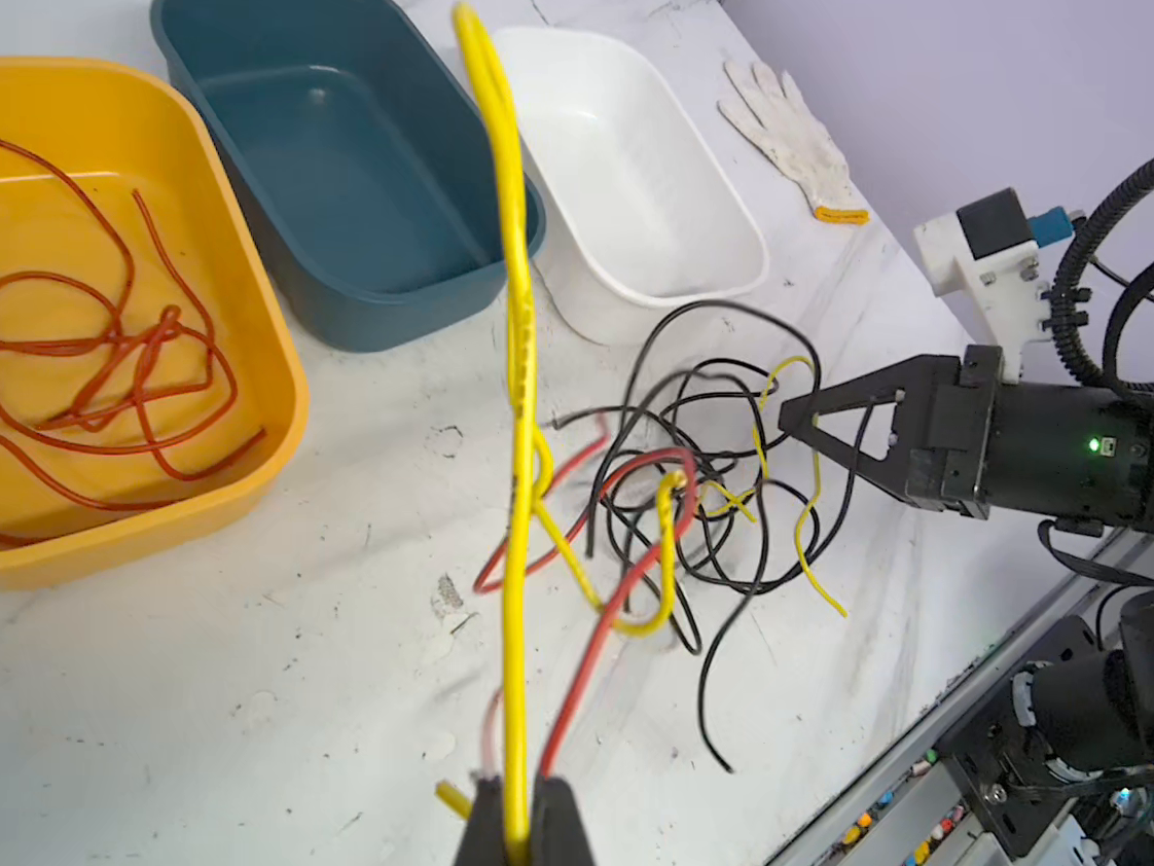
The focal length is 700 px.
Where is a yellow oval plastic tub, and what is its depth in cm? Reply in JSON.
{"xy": [103, 118], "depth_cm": 37.5}
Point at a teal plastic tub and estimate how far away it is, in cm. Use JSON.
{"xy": [343, 118], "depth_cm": 49.5}
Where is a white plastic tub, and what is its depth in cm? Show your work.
Position in the image: (651, 235)
Opposite edges: (545, 28), (675, 306)
Span in pixels = sqrt((675 - 545)**2 + (306 - 28)**2) = 307 px
Real span ~ 22.4 cm
Distance = focal length * real span / span in pixels = 700 * 22.4 / 307 = 51.1 cm
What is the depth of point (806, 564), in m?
0.462
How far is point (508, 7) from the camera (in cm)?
64.4
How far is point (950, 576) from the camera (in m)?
0.509
